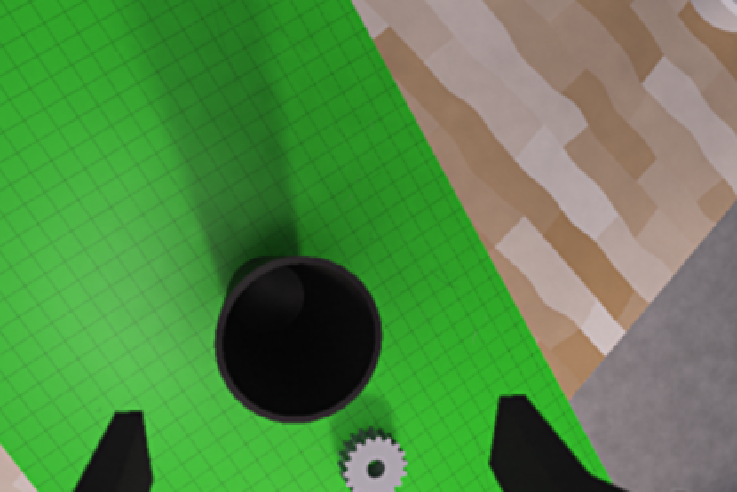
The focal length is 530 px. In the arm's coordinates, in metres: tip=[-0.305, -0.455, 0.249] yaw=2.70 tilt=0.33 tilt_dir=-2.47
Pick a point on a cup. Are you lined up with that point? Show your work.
Cup: at (297, 338)
Spot straight below the gripper: (251, 304)
Gap right in the picture ≈ 0.022 m
Gap up in the picture ≈ -0.017 m
Picture right, in the arm's axes = (cos(yaw), sin(yaw)) = (cos(2.70), sin(2.70)) = (-0.904, 0.427)
Picture up, in the arm's axes = (-sin(yaw), cos(yaw)) = (-0.427, -0.904)
Move = gap right * picture right + gap up * picture up = 0.022 * (-0.904, 0.427) + (-0.017) * (-0.427, -0.904) = (-0.013, 0.025) m
New position = tip + move = (-0.305, -0.455) + (-0.013, 0.025) = (-0.318, -0.430) m
Distance to move = sqrt((-0.013)^2 + 0.025^2) = 0.028 m
Lined up (within 0.02 m)? 0.028 >= 0.02, so no
